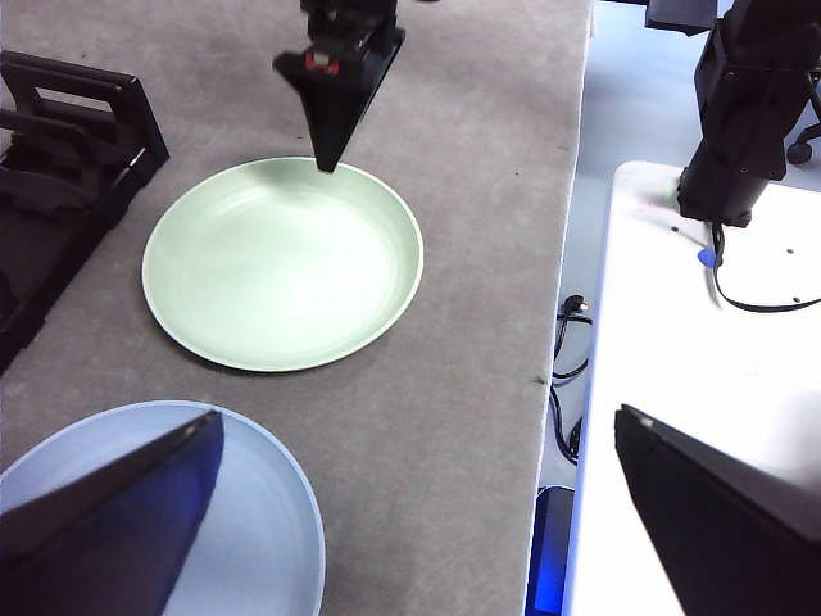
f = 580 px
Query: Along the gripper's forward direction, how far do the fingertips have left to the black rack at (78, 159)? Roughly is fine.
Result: Approximately 0.35 m.
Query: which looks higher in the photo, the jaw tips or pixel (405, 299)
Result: Pixel (405, 299).
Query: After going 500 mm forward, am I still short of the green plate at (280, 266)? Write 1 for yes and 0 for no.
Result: 0
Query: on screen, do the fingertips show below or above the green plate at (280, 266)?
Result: Below.
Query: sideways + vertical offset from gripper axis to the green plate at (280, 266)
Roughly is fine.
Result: 0.11 m left / 0.05 m down.
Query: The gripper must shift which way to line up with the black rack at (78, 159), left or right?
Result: Left.
